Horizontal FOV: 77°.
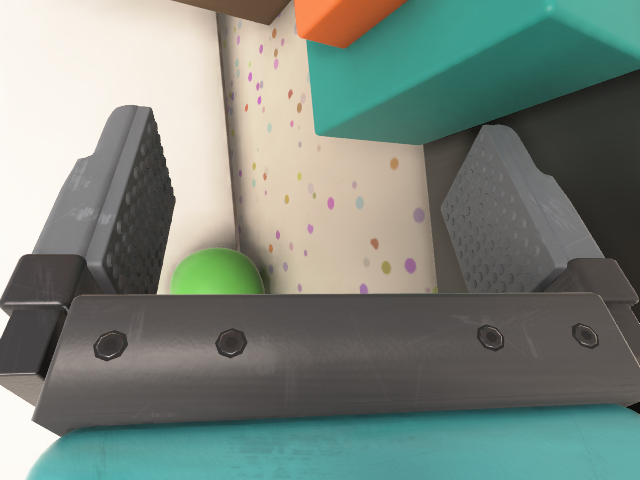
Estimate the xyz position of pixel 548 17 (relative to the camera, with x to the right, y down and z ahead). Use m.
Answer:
(0.048, -0.046, 0.083)

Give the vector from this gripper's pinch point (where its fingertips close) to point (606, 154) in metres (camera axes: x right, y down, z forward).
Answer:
(0.095, -0.004, 0.003)

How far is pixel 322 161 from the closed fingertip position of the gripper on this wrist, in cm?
17.0

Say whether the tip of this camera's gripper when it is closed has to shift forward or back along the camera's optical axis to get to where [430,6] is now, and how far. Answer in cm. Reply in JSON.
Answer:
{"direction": "back", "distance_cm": 2.4}

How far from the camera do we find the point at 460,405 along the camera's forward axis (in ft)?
0.20

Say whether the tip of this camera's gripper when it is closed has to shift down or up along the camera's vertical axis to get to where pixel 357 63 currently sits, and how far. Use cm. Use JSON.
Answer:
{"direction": "up", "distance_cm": 3.4}

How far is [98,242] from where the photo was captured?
7.9 cm

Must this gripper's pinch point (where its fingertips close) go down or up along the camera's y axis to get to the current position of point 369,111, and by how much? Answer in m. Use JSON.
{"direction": "up", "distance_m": 0.018}

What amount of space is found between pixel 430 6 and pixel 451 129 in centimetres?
6.5

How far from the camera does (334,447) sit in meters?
0.05

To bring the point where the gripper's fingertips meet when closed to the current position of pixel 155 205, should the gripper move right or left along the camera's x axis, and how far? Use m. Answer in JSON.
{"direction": "left", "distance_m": 0.045}

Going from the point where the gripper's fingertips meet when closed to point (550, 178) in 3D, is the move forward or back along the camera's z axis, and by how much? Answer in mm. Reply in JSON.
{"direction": "back", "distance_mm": 22}

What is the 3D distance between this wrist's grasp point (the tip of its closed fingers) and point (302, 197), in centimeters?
19.4

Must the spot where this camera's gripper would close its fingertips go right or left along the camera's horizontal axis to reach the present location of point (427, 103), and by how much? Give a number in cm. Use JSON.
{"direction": "right", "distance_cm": 3.5}

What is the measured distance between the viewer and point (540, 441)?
0.190ft

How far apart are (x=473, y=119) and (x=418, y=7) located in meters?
0.06

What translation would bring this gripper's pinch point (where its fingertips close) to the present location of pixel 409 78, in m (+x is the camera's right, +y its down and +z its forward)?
(0.026, -0.021, -0.016)

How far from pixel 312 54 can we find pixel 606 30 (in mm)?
93

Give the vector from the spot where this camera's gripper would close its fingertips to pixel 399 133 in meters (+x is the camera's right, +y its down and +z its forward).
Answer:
(0.032, -0.019, 0.033)

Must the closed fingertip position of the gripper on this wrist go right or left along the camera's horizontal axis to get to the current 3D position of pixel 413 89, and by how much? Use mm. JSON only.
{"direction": "right", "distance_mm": 27}
